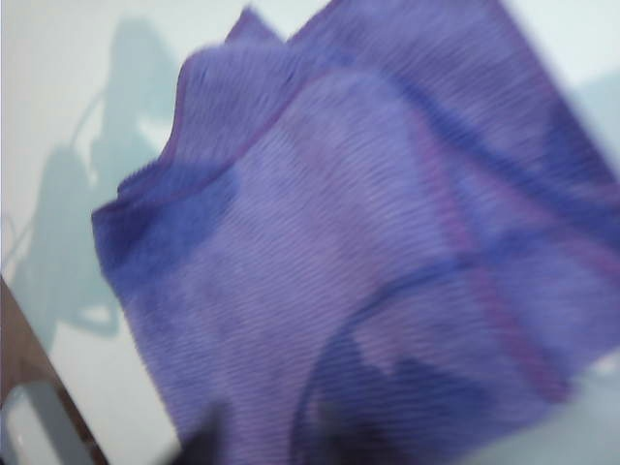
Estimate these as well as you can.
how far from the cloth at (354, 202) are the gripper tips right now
The cloth at (354, 202) is 71 millimetres away.
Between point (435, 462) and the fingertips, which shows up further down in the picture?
In the picture, point (435, 462) appears further down.
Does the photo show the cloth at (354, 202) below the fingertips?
No.
